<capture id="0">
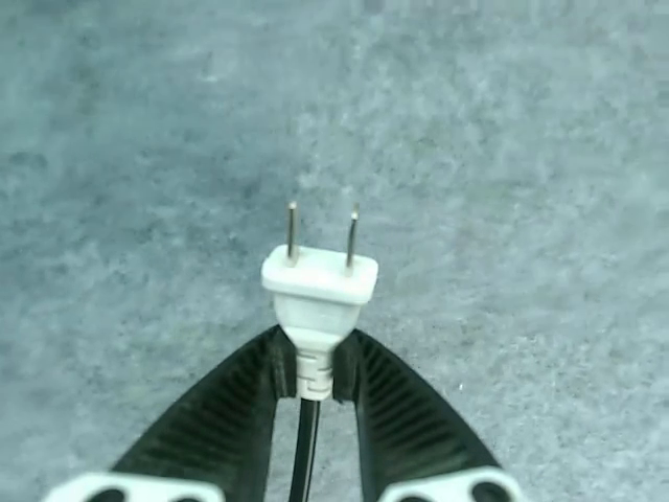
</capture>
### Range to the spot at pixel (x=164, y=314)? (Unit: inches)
6.0 inches.

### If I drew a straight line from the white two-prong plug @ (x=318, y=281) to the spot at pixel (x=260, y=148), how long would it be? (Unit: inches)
2.3 inches.

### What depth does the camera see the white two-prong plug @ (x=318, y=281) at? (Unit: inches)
4.0 inches.

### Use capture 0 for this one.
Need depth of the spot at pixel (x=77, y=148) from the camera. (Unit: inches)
5.5 inches.

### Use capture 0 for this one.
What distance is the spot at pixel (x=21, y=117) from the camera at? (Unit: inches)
5.4 inches.

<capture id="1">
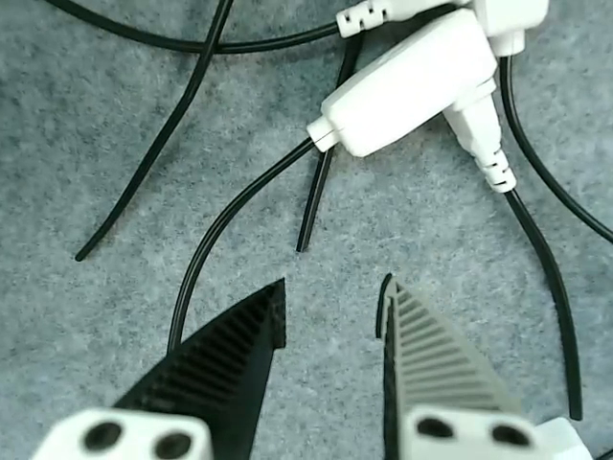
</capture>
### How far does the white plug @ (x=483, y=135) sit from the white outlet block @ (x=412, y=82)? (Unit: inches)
1.2 inches.

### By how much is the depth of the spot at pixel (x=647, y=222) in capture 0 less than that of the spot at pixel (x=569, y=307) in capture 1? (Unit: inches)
1.2 inches.

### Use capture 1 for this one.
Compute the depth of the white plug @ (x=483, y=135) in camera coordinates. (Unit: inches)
5.4 inches.

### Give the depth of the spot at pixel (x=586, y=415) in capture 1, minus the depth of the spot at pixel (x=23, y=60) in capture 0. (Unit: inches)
2.6 inches.

